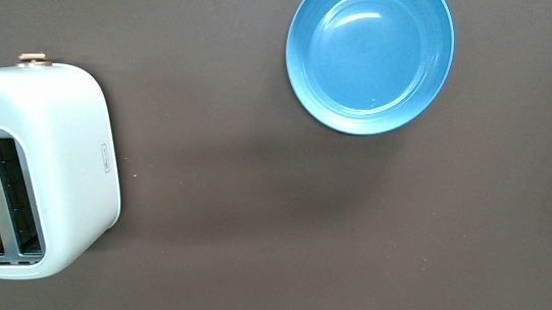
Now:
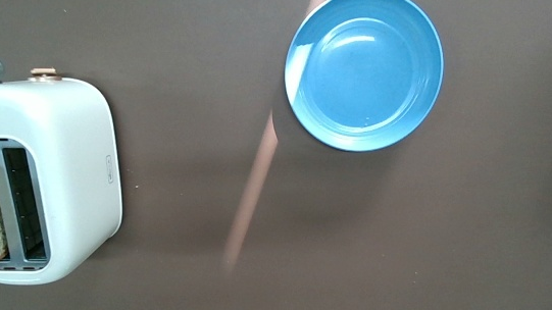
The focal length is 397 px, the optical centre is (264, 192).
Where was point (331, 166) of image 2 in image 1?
[335, 151]
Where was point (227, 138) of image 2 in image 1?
[226, 123]
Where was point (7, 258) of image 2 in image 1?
[1, 252]
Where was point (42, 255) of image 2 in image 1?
[37, 249]
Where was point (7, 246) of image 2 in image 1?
[1, 240]
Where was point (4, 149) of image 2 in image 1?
out of view
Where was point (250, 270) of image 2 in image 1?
[254, 259]
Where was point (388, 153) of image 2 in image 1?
[395, 136]
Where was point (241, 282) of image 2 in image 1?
[244, 272]
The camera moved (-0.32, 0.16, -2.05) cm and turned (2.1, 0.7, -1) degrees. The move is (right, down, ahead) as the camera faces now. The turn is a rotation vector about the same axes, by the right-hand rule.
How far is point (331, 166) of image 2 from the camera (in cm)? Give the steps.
In image 1: (335, 151)
Lens distortion: small
With the camera's turn undone = (335, 151) rotated by (-2.1, -0.7, 1) degrees = (330, 167)
Parallax in x = 330 - 331 = -1 px, too small to triangulate
Depth by eye ~ 55.9 cm
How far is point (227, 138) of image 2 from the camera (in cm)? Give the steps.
In image 1: (226, 123)
Lens distortion: small
With the camera's turn undone = (226, 123) rotated by (-2.1, -0.7, 1) degrees = (222, 137)
Parallax in x = 222 - 227 = -5 px, too small to triangulate
Depth by eye ~ 55.1 cm
